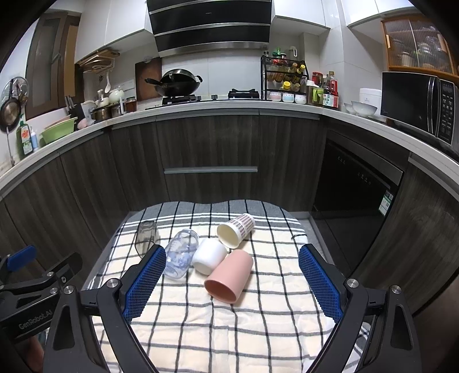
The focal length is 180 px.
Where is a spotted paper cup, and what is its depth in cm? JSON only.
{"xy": [236, 229], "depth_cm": 43.1}
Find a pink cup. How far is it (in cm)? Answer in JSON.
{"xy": [229, 275], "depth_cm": 31.1}
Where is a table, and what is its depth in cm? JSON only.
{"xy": [258, 338], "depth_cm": 24.9}
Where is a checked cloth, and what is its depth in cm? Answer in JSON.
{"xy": [218, 324], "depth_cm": 27.8}
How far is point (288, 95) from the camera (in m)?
1.052
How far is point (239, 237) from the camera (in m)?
0.427
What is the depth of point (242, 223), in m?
0.459
